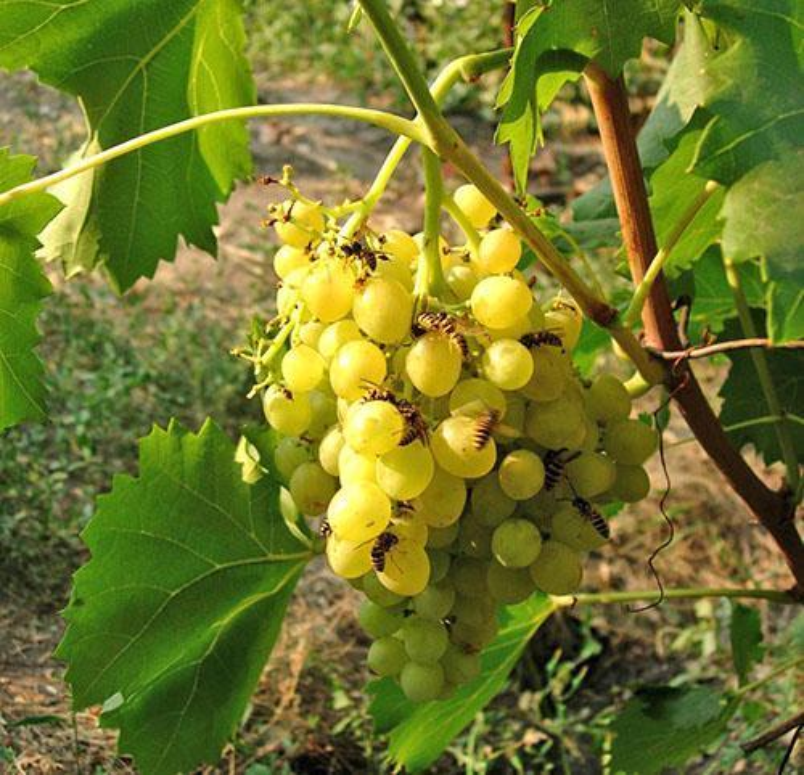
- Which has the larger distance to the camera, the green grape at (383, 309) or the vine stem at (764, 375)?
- the vine stem
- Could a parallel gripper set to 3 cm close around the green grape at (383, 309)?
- yes
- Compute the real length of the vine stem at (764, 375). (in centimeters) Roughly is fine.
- 7 cm
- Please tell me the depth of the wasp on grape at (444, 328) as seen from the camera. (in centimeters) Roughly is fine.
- 53 cm
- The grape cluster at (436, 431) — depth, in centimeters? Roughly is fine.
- 54 cm
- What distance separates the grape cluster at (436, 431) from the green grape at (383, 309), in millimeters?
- 34 mm
